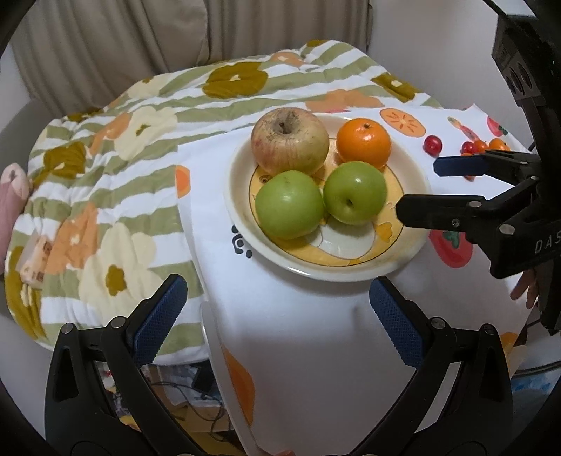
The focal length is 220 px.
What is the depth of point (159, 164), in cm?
52.3
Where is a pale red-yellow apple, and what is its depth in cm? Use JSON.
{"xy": [289, 138], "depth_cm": 16.8}
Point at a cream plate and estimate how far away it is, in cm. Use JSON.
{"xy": [345, 242], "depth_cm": 17.7}
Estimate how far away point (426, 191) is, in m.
0.172
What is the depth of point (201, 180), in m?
0.229
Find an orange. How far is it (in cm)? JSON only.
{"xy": [363, 140], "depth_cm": 18.6}
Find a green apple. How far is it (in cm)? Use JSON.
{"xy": [355, 190], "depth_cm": 15.1}
